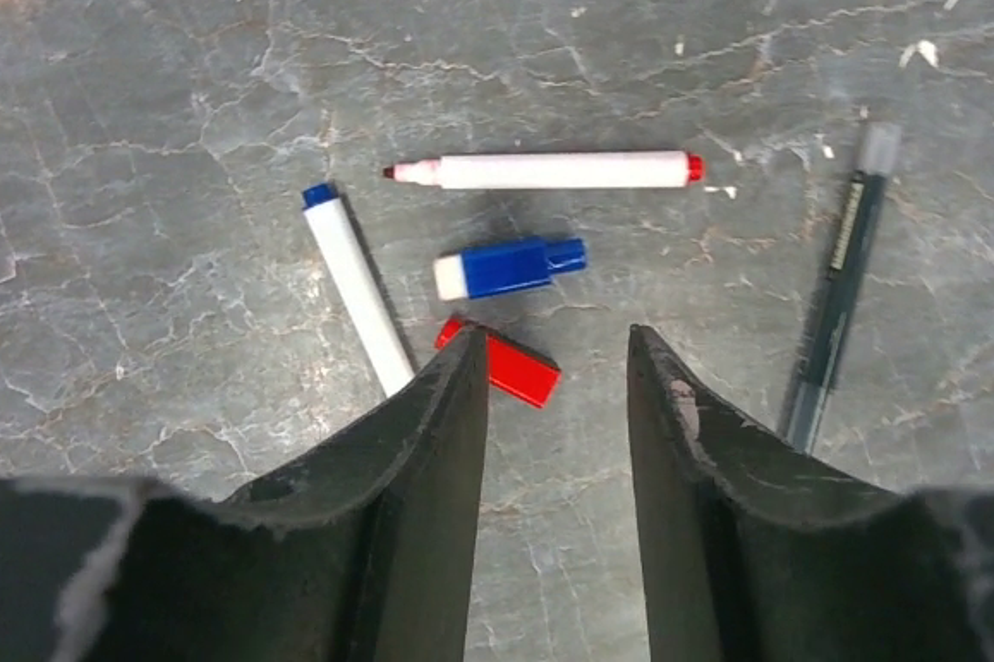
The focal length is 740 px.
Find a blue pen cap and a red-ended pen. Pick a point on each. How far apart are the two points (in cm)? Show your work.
Blue pen cap: at (515, 266), depth: about 19.7 cm
Red-ended pen: at (653, 168), depth: about 20.2 cm
Offset in the image plane: about 4.5 cm
Depth offset = 20.2 - 19.7 = 0.5 cm
Straight-line distance = sqrt(offset in the image plane^2 + depth offset^2) = sqrt(4.5^2 + 0.5^2) = 4.5 cm
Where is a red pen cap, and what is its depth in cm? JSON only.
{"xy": [521, 371], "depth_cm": 19.8}
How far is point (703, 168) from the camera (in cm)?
21.2
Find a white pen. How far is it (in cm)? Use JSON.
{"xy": [325, 211], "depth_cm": 19.2}
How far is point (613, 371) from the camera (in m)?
0.215
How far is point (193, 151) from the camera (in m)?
0.195
